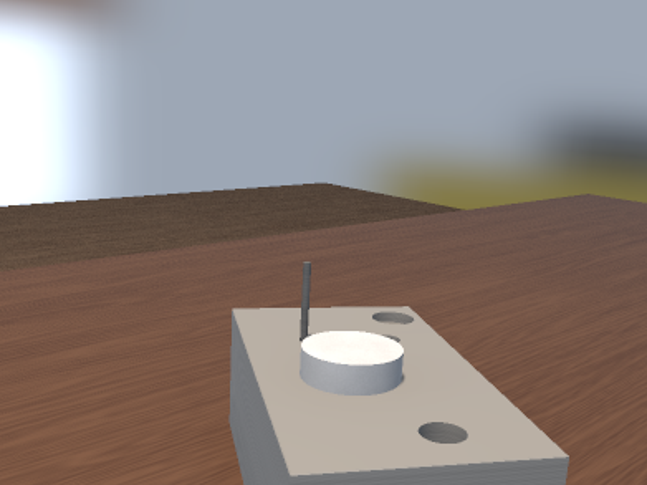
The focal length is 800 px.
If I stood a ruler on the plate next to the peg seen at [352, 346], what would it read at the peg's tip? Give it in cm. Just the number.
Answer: 1.5
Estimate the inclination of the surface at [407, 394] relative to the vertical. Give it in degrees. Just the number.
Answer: 90
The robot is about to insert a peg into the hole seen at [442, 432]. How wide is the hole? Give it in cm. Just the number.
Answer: 2.1
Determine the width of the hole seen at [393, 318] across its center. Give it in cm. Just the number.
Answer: 2.6
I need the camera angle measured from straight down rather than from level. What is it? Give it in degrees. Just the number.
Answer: 78
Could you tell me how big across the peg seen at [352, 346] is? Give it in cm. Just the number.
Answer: 5.0
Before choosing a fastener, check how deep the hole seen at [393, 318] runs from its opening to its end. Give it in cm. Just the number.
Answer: 0.7
